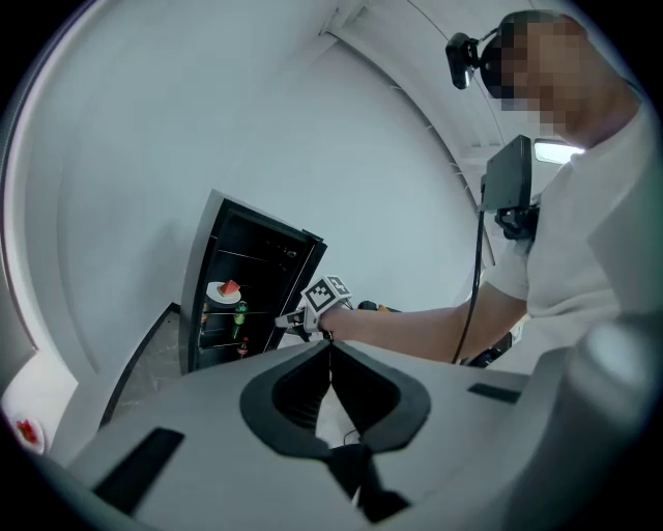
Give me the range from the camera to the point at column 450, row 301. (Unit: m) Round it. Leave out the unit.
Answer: 2.6
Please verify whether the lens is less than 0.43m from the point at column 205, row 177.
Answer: No
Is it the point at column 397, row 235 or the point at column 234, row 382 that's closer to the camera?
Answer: point at column 234, row 382
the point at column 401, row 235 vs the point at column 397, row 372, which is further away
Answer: point at column 401, row 235
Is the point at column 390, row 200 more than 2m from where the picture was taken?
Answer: No
